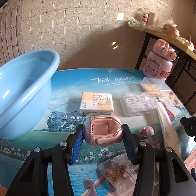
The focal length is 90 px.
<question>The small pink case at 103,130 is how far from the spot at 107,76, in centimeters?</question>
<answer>21.4 cm</answer>
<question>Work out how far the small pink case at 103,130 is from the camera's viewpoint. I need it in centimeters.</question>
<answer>10.2 cm</answer>
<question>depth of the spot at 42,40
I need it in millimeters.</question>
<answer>553 mm</answer>
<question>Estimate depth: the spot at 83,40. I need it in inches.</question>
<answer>25.5 in</answer>
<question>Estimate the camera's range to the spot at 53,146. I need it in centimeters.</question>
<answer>12.8 cm</answer>
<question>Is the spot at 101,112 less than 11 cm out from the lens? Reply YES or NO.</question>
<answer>NO</answer>
